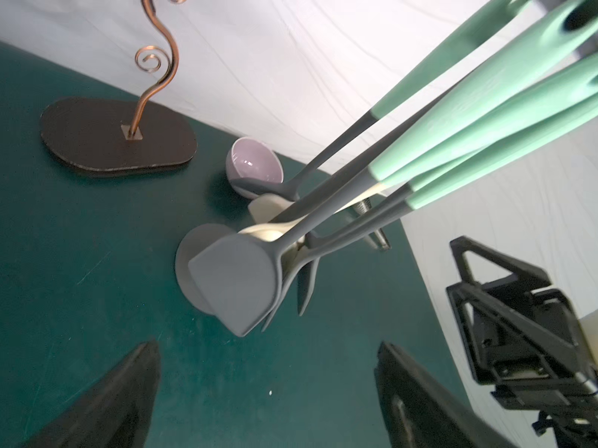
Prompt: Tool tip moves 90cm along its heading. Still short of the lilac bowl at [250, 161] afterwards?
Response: No

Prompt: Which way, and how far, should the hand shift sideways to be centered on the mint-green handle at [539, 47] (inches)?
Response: 4.3in right

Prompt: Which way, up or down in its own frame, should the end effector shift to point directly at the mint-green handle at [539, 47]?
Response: Up

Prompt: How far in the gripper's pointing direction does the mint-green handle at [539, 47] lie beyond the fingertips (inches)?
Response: 2.2in

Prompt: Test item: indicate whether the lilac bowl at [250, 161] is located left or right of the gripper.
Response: Left

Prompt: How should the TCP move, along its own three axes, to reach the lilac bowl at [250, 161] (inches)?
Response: 1.3in left, 1.8in down, 17.0in forward

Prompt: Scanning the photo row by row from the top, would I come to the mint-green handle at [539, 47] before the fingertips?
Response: Yes

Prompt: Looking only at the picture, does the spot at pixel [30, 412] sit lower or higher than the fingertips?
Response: Lower

